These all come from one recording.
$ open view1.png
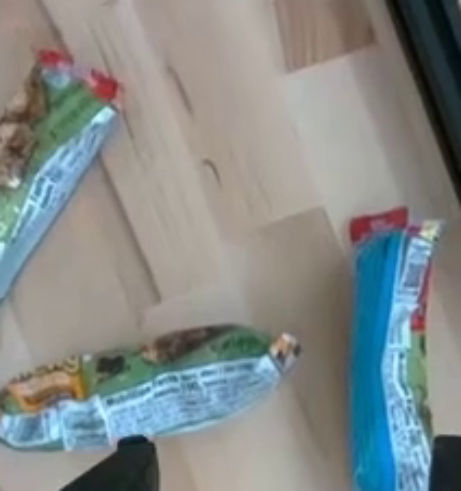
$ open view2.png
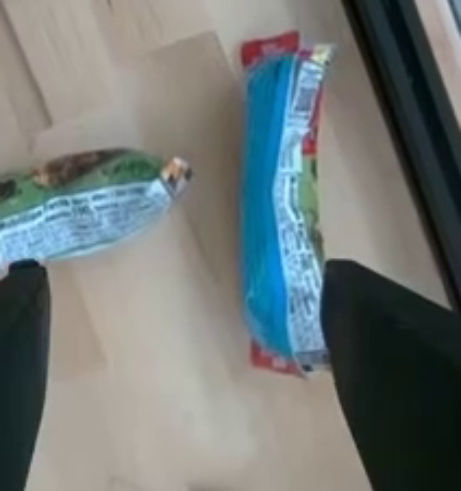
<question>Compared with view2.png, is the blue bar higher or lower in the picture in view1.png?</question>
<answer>Lower.</answer>
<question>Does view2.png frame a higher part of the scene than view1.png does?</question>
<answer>No.</answer>
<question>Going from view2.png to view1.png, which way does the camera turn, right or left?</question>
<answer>Left.</answer>
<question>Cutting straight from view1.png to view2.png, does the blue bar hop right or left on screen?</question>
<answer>Left.</answer>
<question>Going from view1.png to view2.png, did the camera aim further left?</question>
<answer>No.</answer>
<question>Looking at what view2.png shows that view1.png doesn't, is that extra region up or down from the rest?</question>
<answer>Down.</answer>
